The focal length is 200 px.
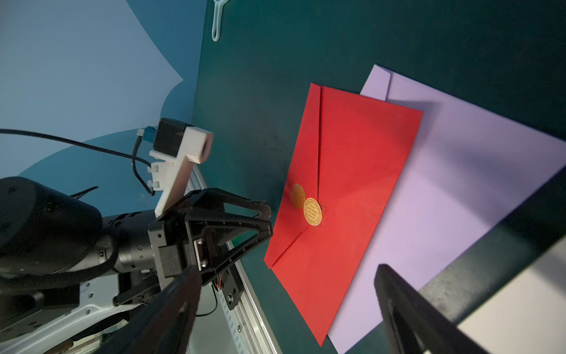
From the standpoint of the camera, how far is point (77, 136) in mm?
433

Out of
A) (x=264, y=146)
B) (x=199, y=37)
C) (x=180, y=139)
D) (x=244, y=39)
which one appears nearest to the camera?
(x=180, y=139)

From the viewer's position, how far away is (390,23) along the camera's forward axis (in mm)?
142

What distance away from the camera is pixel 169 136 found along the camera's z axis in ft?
0.604

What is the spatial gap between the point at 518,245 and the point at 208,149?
220mm

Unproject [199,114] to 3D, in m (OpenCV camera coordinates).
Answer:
(-0.194, -0.111, 0.460)

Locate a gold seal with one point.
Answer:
(312, 211)

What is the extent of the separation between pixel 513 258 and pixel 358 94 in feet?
0.425

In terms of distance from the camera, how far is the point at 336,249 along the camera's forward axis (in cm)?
18.6

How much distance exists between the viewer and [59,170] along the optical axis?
1.487ft

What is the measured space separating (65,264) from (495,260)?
0.307m

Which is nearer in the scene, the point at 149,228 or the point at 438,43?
the point at 438,43

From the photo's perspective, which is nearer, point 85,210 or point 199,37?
point 85,210

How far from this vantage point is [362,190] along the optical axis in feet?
0.538

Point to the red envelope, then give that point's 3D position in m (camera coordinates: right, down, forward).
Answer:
(352, 183), at (0.060, 0.015, 0.170)

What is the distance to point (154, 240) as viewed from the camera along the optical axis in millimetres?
173

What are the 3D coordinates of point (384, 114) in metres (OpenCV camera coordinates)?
(0.075, -0.035, 0.147)

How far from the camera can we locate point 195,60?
45.1cm

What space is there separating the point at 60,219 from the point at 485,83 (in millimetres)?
293
